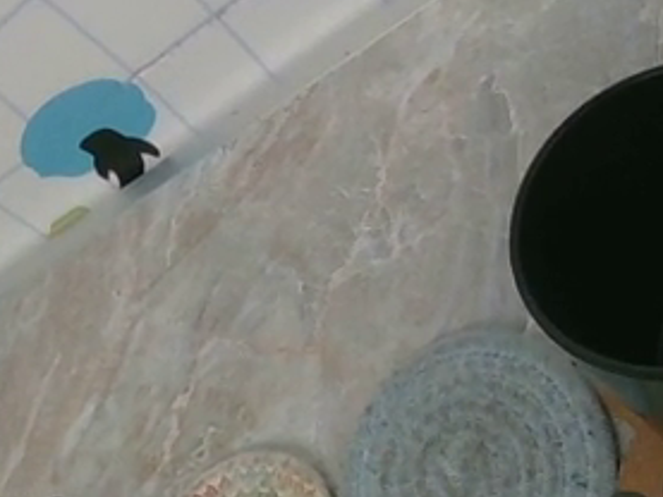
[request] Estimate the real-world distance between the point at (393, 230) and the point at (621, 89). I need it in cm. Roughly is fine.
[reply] Approximately 18cm.
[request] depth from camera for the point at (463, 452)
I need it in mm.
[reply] I'd estimate 326mm.
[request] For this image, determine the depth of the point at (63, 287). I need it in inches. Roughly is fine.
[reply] The camera is 21in from the point at (63, 287).
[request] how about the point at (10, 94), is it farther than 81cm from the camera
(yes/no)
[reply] No
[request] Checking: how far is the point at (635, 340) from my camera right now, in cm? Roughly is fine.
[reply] The point at (635, 340) sits about 28cm away.
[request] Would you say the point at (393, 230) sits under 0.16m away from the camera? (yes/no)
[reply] No
